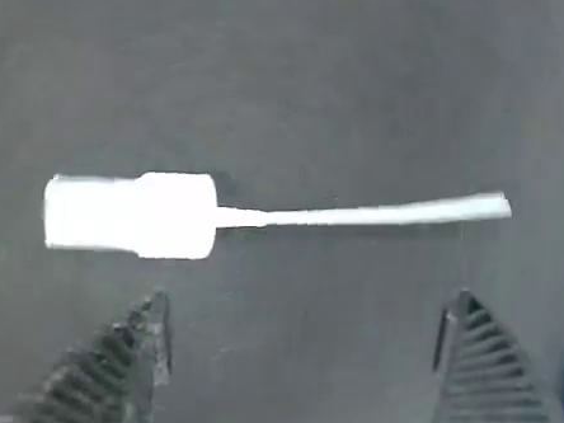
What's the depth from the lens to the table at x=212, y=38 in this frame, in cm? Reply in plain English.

The range from the camera to the table at x=212, y=38 is 15.1 centimetres.

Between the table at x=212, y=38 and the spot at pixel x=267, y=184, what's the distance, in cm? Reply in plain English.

Going straight from the table at x=212, y=38 to the spot at pixel x=267, y=184 covers 4.5 centimetres.

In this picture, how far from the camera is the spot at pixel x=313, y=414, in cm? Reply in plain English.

Seen from the camera, the spot at pixel x=313, y=414 lies at a depth of 21.6 centimetres.

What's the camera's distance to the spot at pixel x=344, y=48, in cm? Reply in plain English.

Looking through the camera, the spot at pixel x=344, y=48 is about 16.6 centimetres away.

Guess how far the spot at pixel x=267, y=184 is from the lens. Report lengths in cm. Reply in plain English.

The spot at pixel x=267, y=184 has a depth from the camera of 17.3 centimetres.

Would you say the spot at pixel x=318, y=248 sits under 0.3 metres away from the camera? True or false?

True

